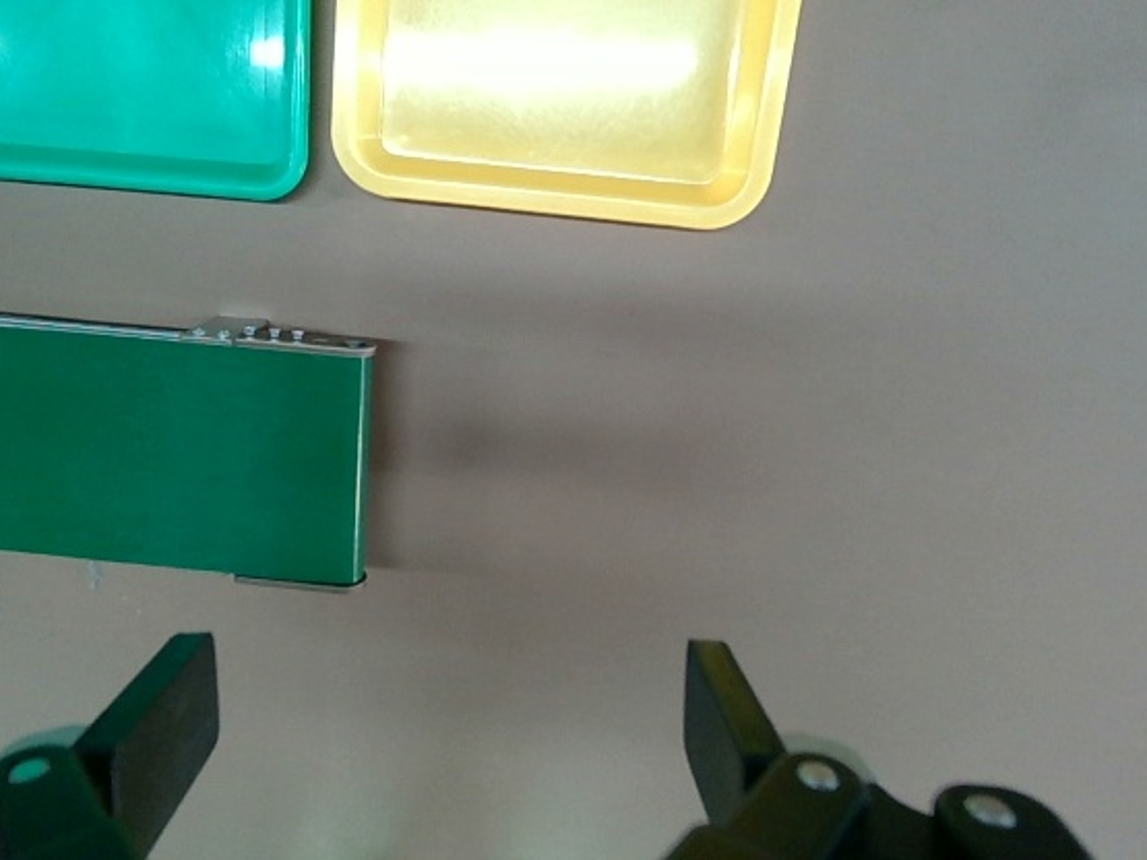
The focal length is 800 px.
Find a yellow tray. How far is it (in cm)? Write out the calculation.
Position in the image: (563, 38)
Opposite edges: (338, 30), (790, 49)
Size in the image = sqrt((790 - 338)^2 + (49 - 30)^2) = 452 px
Actual size: about 26.6 cm
Distance from the camera = focal length * actual size / size in the image = 800 * 26.6 / 452 = 47.1 cm
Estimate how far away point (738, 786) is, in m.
0.11
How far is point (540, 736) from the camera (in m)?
0.61
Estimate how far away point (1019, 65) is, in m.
0.48
